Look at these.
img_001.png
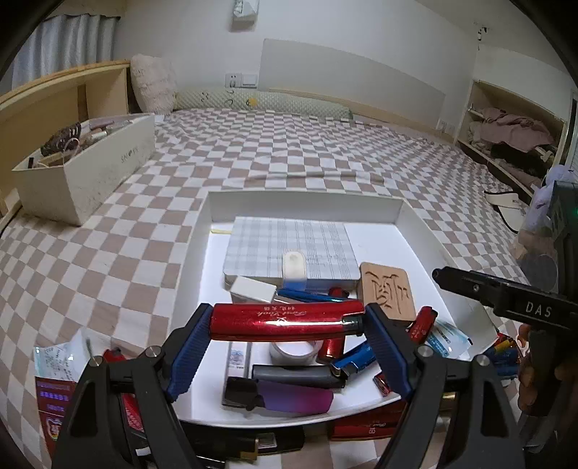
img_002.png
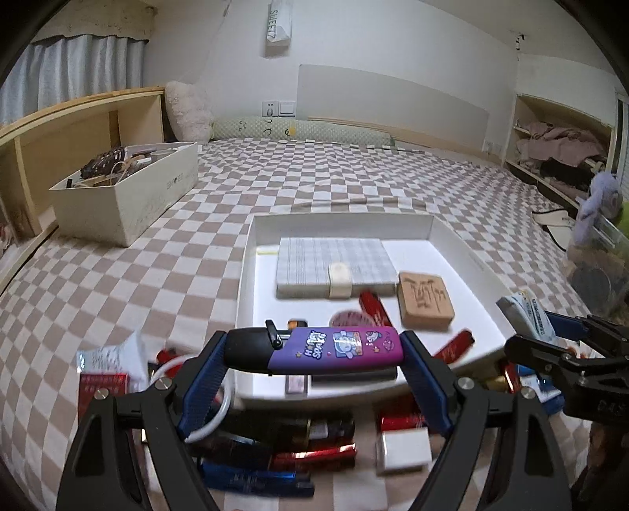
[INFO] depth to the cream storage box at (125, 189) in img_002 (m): 0.29
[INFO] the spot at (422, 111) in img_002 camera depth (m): 1.03
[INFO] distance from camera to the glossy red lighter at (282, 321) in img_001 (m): 0.10
